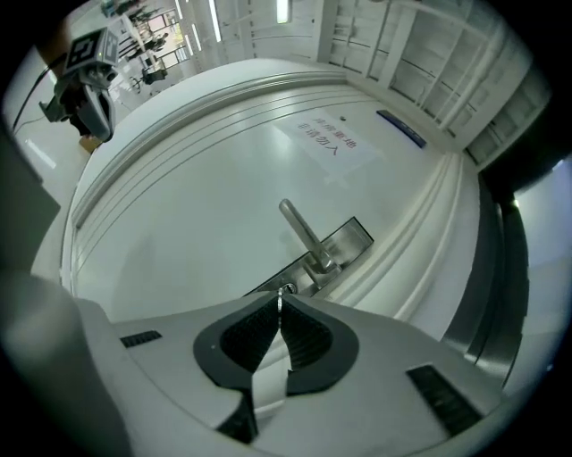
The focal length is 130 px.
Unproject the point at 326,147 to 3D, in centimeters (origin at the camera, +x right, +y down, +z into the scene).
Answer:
(12.2, -23.7, 35.7)

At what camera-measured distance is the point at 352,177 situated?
1.050 ft

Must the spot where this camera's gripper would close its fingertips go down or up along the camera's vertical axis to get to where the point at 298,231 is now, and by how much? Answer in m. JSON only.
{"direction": "up", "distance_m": 0.046}

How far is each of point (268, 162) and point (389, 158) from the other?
0.40 m

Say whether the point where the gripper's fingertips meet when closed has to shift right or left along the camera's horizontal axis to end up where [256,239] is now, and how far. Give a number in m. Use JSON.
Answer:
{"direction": "left", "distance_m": 0.050}

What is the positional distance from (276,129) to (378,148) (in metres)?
0.35

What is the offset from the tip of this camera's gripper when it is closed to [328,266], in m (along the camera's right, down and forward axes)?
(0.069, 0.004, 0.080)

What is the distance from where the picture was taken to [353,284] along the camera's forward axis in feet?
0.70

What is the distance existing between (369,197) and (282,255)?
253 millimetres

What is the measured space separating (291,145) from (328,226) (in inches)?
10.20

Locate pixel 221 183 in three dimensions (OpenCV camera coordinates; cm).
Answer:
(-16.1, -11.0, 30.9)

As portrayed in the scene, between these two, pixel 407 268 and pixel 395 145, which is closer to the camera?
pixel 407 268

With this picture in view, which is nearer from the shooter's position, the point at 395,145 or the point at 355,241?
the point at 355,241

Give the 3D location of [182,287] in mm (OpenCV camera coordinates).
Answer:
(-210, 124, 222)

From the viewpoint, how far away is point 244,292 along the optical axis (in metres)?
0.23

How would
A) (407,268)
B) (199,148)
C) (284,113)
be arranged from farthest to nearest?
(284,113), (199,148), (407,268)

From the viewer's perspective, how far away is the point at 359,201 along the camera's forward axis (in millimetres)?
295

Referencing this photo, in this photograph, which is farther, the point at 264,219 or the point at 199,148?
the point at 199,148

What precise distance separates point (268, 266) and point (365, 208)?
25.5 centimetres

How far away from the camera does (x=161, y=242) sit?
25.3cm

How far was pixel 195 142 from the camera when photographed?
0.38 meters

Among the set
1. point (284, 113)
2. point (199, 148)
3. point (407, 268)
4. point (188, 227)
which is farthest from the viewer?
point (284, 113)

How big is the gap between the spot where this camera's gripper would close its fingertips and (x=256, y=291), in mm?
142

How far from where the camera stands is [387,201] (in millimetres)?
297

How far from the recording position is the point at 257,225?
27.2 cm

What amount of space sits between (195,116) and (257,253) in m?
0.67

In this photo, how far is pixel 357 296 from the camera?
7.70 inches
